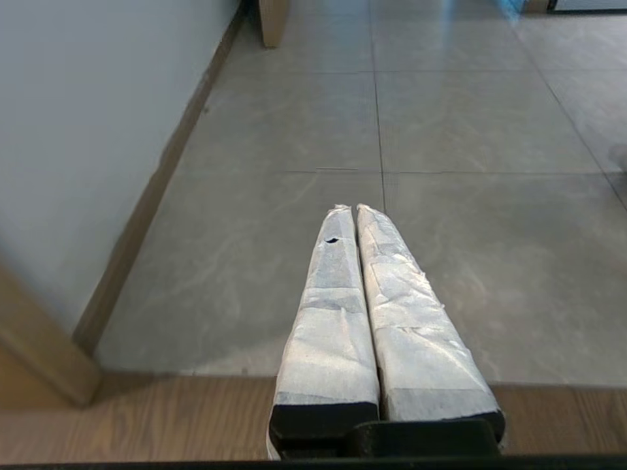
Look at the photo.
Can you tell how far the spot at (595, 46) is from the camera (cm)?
173.2 cm
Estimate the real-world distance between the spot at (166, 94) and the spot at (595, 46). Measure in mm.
1693 mm
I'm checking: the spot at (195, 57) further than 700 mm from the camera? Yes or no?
yes
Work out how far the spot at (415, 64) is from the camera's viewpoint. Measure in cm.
168.0 cm
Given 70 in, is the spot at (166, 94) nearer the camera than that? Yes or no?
yes
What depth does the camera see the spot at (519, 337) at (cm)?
83.9 cm
